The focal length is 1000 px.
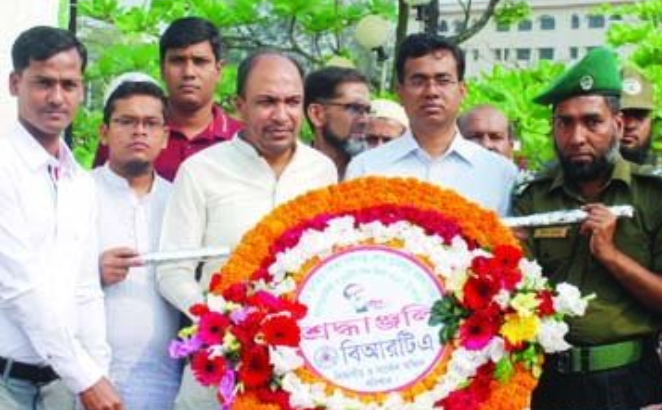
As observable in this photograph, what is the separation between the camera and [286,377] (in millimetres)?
2209

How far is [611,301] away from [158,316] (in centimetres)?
144

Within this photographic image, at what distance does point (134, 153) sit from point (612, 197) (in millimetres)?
1577

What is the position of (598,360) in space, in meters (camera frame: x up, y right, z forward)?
(-0.44, 0.76, 2.77)

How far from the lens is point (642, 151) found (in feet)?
13.9

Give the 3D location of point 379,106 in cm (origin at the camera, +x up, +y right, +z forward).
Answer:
(43, 21, 436)

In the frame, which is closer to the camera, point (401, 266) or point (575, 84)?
point (401, 266)

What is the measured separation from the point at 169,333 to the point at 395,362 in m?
1.26

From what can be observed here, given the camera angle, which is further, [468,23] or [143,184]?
[468,23]

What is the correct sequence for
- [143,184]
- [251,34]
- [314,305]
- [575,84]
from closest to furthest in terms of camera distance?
[314,305], [575,84], [143,184], [251,34]

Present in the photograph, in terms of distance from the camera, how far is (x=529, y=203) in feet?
10.0

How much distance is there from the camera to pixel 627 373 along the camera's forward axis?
9.13ft

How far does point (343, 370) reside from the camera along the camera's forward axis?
2223 mm

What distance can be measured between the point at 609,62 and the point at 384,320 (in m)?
1.18

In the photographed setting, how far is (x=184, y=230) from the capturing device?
3126 millimetres

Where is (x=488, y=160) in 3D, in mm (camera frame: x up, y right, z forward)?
(148, 523, 3304)

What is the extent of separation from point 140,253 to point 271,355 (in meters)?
1.24

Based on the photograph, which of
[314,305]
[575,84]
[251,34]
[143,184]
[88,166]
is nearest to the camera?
[314,305]

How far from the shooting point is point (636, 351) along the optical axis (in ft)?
9.22

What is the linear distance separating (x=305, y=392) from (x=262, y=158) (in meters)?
1.16

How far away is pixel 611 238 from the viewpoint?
2683 mm

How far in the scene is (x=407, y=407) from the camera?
7.02 ft
